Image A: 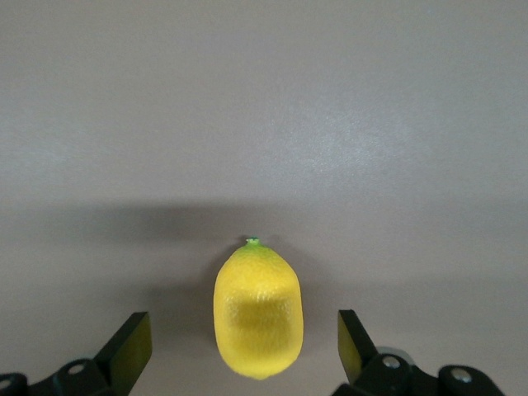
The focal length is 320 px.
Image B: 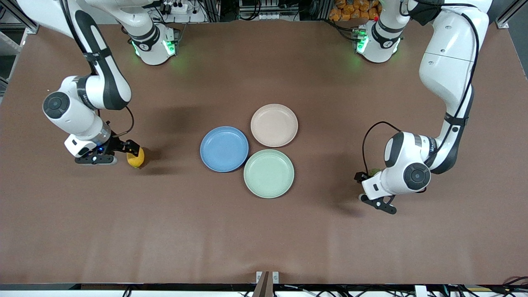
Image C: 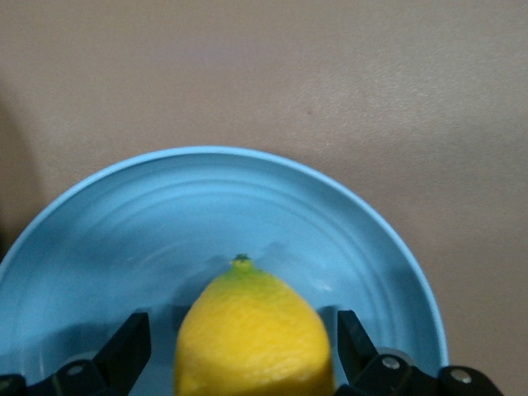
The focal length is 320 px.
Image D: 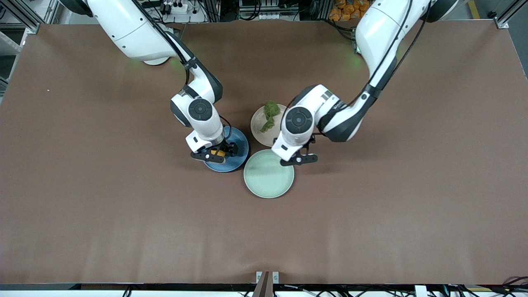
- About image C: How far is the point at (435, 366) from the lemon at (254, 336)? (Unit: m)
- roughly 0.087 m
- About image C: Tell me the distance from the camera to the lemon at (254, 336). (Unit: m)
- roughly 0.104 m
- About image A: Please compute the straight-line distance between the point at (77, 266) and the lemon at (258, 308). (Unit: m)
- roughly 0.153 m
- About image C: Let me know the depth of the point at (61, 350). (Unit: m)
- roughly 0.145 m
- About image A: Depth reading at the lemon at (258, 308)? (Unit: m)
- roughly 0.187 m
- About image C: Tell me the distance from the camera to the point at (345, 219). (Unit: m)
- roughly 0.139 m
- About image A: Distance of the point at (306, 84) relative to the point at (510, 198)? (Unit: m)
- roughly 0.177 m
